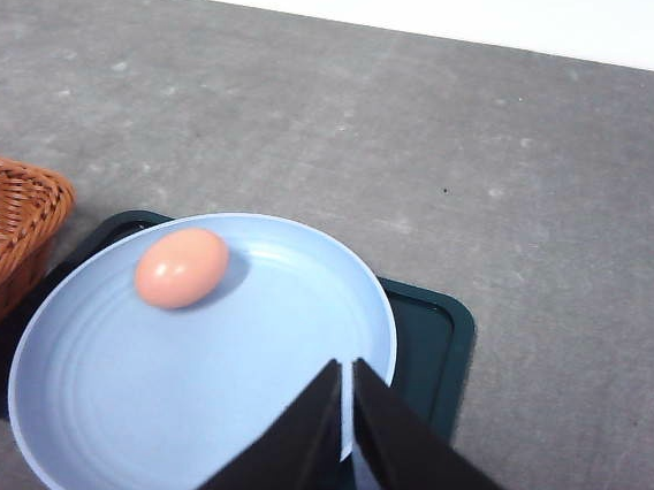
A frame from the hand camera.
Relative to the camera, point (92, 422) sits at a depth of 27 cm.
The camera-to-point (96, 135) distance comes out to 47 cm.
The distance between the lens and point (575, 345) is 31 cm.
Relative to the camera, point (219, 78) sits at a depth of 54 cm.
